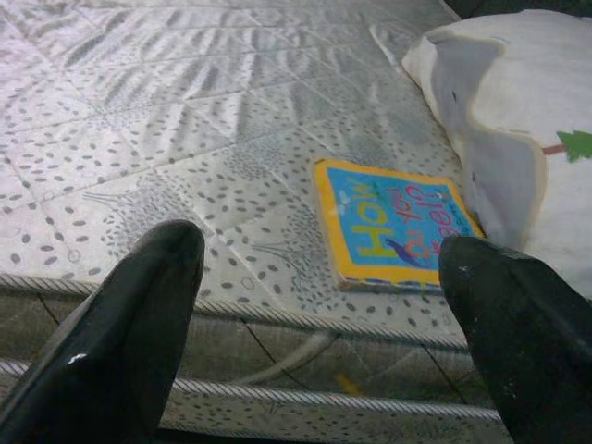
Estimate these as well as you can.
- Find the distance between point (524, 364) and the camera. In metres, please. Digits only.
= 0.068
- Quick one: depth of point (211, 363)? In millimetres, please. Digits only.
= 287
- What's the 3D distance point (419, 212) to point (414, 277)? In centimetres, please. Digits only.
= 10.0
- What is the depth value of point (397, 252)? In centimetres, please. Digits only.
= 36.1
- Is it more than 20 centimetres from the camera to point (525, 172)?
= yes
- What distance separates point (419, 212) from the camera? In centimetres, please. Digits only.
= 41.8
